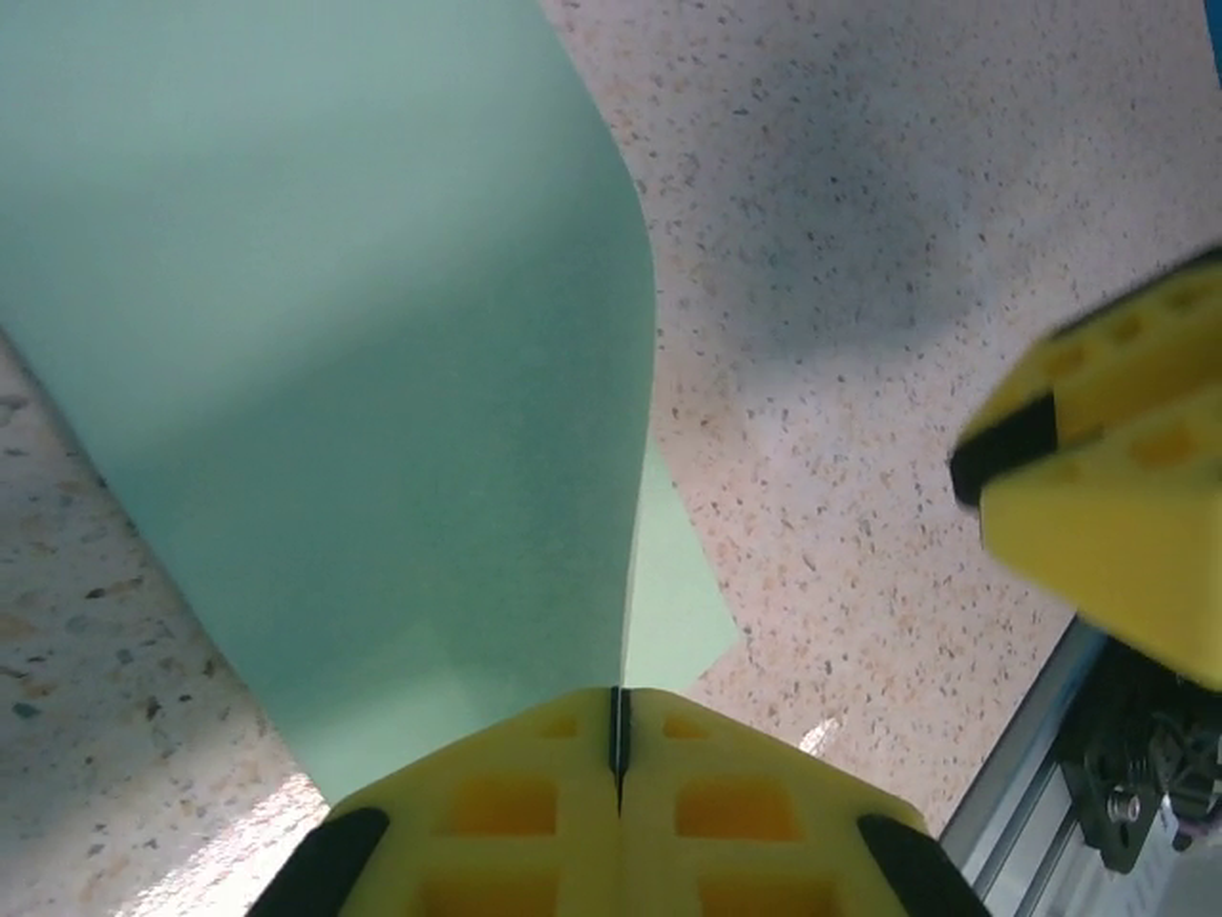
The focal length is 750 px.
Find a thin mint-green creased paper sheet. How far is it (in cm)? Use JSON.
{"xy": [329, 276], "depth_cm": 12.9}
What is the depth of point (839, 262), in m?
0.211
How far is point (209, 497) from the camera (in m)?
0.117
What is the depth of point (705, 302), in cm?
18.1
